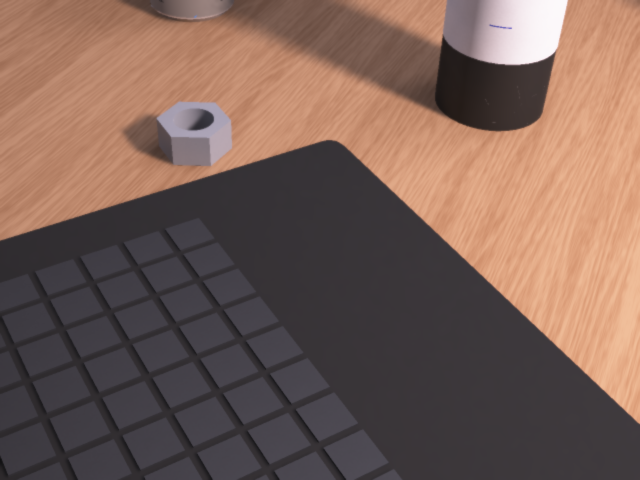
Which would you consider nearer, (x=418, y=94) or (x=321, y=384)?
(x=321, y=384)

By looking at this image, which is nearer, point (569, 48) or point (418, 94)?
point (418, 94)

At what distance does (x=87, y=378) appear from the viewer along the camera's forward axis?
0.334 meters

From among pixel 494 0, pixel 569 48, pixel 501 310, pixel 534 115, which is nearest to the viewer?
pixel 501 310

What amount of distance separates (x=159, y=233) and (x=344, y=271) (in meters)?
0.082

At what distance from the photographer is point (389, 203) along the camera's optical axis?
1.374ft

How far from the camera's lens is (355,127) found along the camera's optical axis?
0.488 metres

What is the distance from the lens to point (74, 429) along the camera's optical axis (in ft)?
1.033

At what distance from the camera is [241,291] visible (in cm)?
37.0

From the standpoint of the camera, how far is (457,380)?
1.111 ft

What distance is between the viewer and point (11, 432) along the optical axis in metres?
0.314

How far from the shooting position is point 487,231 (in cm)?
42.5

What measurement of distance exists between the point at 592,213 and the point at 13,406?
0.272 m

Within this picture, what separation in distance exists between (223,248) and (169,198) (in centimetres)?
4.3

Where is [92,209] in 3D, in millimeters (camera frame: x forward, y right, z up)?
(428, -106, 14)

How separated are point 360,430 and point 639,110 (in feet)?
0.940

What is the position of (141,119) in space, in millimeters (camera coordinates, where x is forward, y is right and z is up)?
(487, -94, 64)
